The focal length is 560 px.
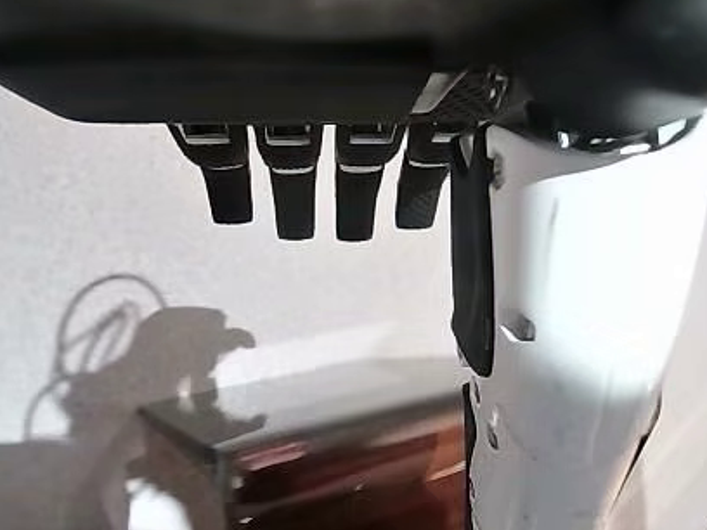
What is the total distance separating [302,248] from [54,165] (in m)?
0.281

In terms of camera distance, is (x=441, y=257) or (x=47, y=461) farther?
(x=441, y=257)

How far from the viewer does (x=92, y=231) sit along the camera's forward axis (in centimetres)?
57.6

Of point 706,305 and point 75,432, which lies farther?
point 706,305

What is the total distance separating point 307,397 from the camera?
60.8 centimetres

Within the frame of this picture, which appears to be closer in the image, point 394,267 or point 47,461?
point 47,461

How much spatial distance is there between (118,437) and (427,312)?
14.77 inches

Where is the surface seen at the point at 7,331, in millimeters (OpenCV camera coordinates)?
(-325, 63, 514)

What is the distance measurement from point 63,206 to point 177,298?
0.150 m

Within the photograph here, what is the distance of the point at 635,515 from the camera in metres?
0.749

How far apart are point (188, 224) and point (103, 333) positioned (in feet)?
0.489

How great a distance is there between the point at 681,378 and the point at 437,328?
1.427 ft

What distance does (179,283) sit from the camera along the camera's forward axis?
59.5 centimetres

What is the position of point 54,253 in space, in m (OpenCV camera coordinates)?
(-0.301, -0.011, 0.553)

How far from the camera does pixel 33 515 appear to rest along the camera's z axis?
1.563 feet

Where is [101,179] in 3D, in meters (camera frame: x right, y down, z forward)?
(-0.274, -0.093, 0.599)

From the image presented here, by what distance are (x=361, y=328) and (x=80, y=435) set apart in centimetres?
31.4

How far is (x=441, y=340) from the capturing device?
27.34 inches

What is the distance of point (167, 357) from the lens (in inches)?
22.22

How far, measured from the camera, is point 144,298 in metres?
0.575

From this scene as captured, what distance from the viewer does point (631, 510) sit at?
29.51 inches
